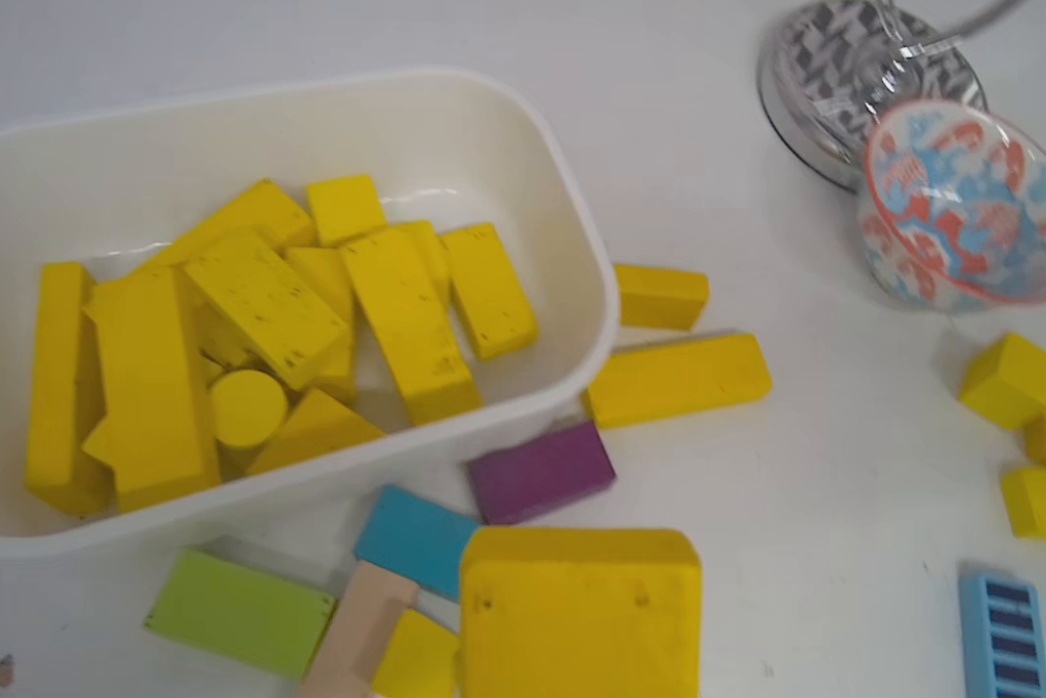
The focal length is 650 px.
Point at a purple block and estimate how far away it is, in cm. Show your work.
Pixel: (534, 476)
Edges: (475, 498), (606, 453)
Apparent size = sqrt((606 - 475)^2 + (498 - 453)^2) = 139 px
True size: about 6.1 cm
Distance = focal length * true size / apparent size = 650 * 6.1 / 139 = 28.5 cm
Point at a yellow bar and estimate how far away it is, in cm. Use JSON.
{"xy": [66, 476], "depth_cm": 24.0}
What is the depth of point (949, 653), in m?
0.297
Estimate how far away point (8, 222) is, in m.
0.269
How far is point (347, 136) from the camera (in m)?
0.316
